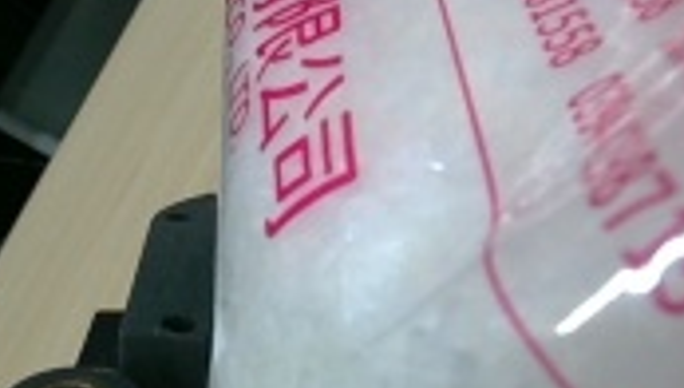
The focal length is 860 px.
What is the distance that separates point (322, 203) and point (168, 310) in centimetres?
2.3

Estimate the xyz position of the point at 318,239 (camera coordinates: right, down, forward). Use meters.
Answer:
(-0.002, 0.004, 0.075)

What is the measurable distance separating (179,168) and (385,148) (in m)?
0.285

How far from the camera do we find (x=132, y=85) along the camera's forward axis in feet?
1.425

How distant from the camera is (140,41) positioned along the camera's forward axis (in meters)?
0.460

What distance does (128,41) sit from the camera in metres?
0.474

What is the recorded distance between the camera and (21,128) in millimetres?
1599

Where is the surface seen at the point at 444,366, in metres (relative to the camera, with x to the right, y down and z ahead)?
(0.007, 0.013, 0.063)

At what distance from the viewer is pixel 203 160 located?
34.0 cm

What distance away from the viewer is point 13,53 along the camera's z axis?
167.4 cm

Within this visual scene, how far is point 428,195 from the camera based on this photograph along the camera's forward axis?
7.2 centimetres

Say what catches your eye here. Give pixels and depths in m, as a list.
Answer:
- bag (630, 291): 0.060 m

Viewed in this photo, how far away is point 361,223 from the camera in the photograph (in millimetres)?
73
